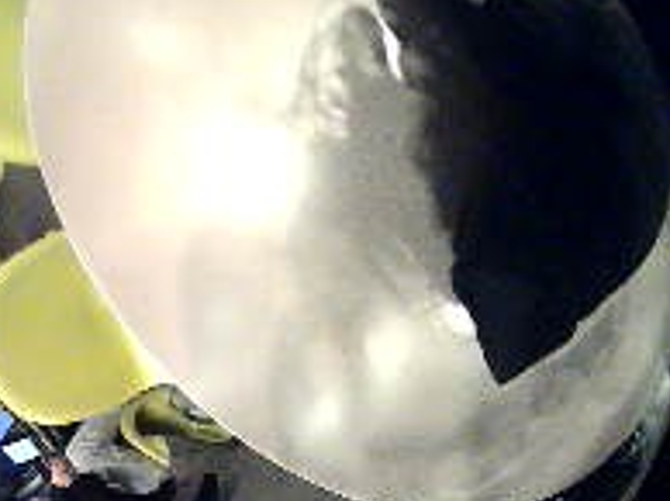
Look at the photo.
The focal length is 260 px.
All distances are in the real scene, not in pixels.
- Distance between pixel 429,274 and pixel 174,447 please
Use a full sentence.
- Pixel 174,447 lies at a distance from pixel 429,274 of about 60.1 inches.
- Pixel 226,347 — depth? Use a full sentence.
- From the viewpoint of this photo, pixel 226,347 is 4.8 inches away.
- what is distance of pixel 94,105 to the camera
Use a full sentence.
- Looking through the camera, pixel 94,105 is about 3.4 inches away.
